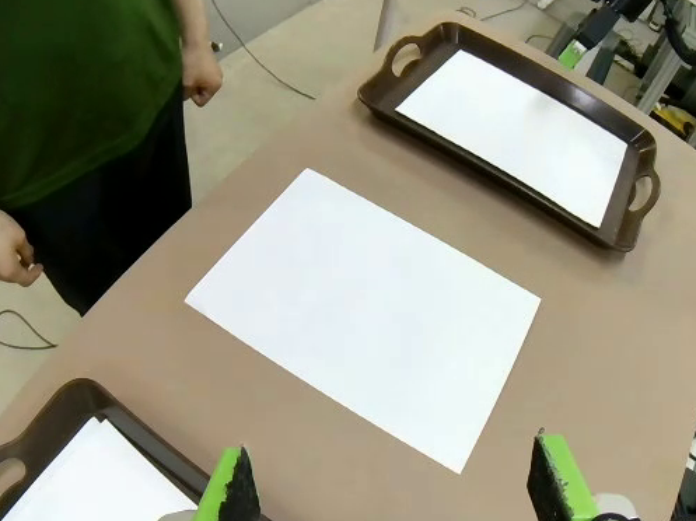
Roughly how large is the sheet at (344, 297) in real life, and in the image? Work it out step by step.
True size ≈ 29.3 cm
Edge pixels: (241, 238), (501, 387)
Size in pixels = √((501 - 241)² + (387 - 238)²) = 300 px
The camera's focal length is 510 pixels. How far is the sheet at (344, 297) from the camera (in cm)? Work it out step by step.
Distance = focal length × true size / size in pixels = 510 × 29.3 / 300 = 49.8 cm
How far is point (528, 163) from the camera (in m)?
0.62
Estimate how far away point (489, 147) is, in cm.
61.7
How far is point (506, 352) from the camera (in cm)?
48.3
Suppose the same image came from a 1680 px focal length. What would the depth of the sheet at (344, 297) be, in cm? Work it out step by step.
Distance = focal length × true size / size in pixels = 1680 × 29.3 / 300 = 164.1 cm
